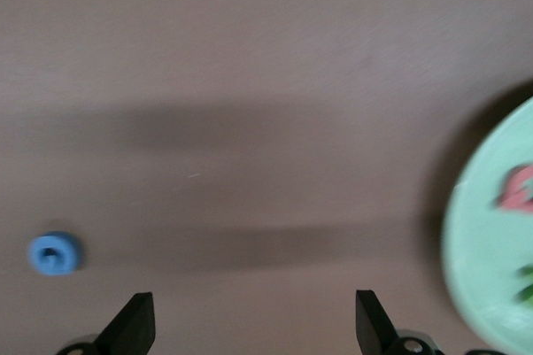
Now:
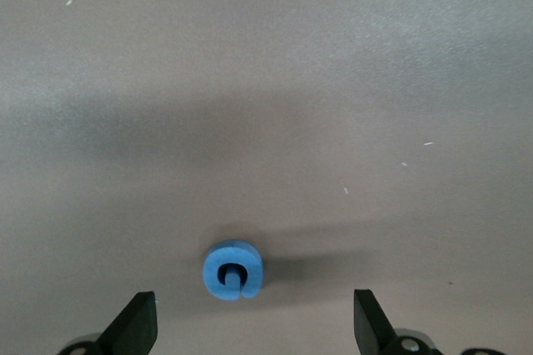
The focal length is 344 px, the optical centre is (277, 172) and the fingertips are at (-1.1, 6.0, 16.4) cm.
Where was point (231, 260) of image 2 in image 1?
[50, 245]
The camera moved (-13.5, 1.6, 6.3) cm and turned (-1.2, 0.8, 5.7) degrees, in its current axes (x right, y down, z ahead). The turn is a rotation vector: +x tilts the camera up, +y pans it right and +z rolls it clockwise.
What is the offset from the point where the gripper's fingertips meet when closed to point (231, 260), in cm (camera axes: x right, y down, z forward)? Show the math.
In image 1: (50, 245)
Lens distortion: small
With the camera's turn undone = (50, 245) rotated by (1.2, -0.8, -5.7) degrees = (52, 261)
Parallax in x = 52 - 231 = -179 px
Pixels from centre = 52 - 277 = -225 px
Depth = (focal length * move right - pixels from centre * move ahead) / parallax = (344 * (-13.5) - (-225) * 6.3) / (-179) = (-4644 - (-1417.5)) / (-179) = -3226.5 / (-179) = 18.0 cm
Right of the camera = (x - centre x) * depth / focal length = (231 - 277) * 18.0 / 344 = -2.4 cm
Down from the camera = (y - centre y) * depth / focal length = (260 - 172) * 18.0 / 344 = 4.6 cm
Offset = (right, down, depth) - fingertips = (-2.4, 4.6, 18.0) - (-1.1, 6.0, 16.4) = (-1.3, -1.4, 1.6) cm
Would closing now pinch that exact spot? no
